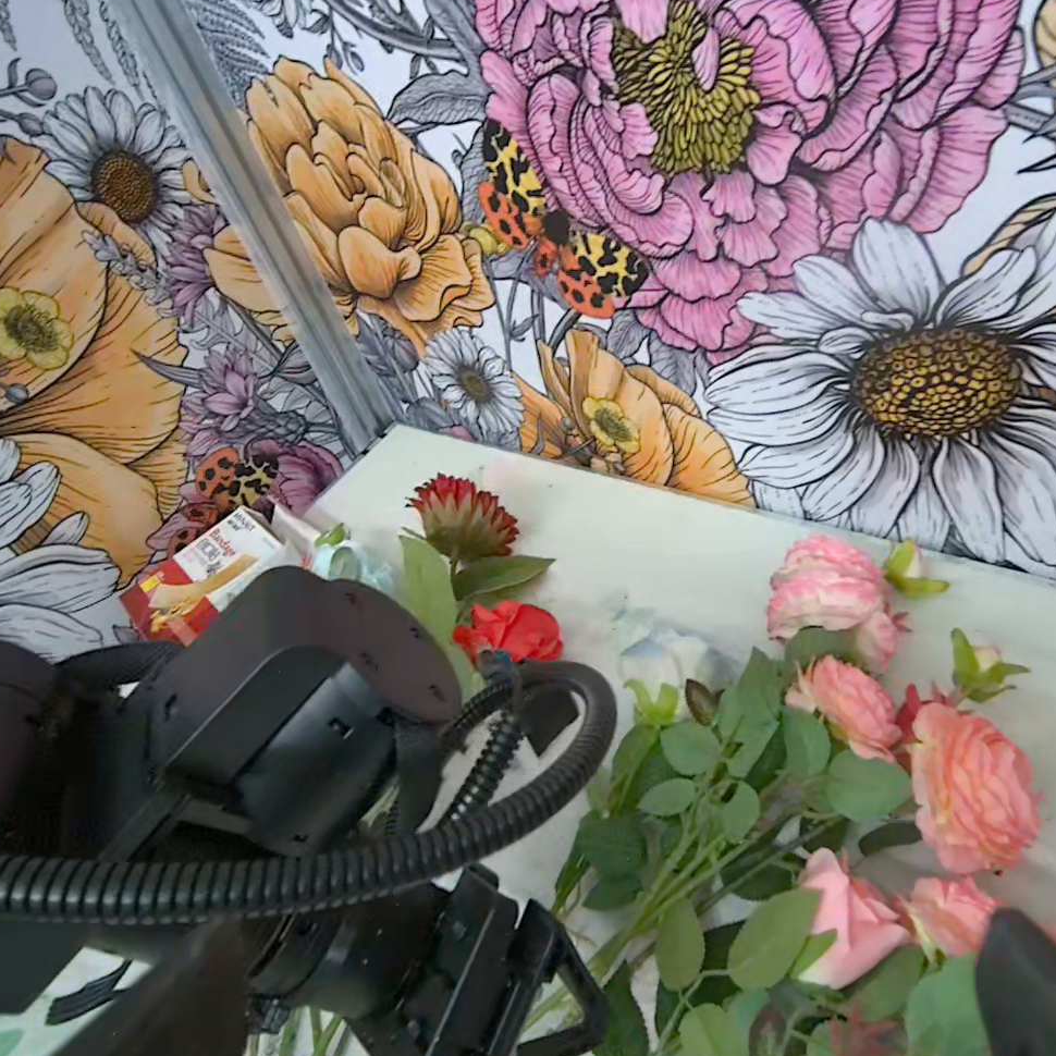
**Question:** To give the red rose at (514,629) more sideways clearance from the pink rose at (971,775), which way should the red rose at (514,629) be slid in the image, left or right?
**Answer:** Left

**Question:** If the pink rose at (971,775) tows the red rose at (514,629) behind it, which way is the pair heading in the image, left or right?
**Answer:** Right

**Question:** A rope from the camera is just long enough to reach the red rose at (514,629). Would it reach the pink rose at (971,775) too?
**Answer:** Yes

